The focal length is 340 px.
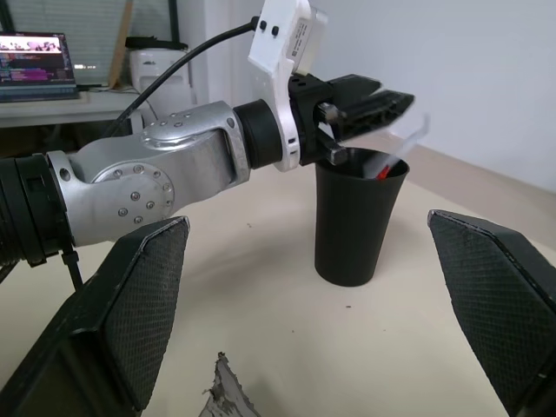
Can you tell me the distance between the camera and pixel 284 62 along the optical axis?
0.654ft

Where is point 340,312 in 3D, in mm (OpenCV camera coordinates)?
(56, 87, 286)

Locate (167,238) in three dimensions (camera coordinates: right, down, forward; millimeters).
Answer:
(-27, 8, 86)

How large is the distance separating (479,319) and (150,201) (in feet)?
0.568

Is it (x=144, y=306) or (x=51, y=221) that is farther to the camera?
(x=51, y=221)

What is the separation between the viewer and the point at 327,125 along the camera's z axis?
0.755 feet

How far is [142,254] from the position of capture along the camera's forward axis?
72mm

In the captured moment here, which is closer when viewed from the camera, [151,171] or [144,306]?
[144,306]

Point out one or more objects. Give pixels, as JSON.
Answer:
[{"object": "red marker", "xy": [382, 172]}, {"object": "white marker", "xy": [407, 144]}]

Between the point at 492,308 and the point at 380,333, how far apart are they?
209 mm

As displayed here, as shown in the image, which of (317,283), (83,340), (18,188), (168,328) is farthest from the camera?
(317,283)

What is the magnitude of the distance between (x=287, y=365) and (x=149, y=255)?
0.638ft

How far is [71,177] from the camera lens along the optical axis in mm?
178

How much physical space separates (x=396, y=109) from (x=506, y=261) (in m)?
0.184

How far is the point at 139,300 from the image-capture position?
2.70 inches

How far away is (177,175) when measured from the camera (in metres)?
0.203

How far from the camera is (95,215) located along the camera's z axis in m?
0.185

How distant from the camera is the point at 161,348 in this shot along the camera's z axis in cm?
8.0
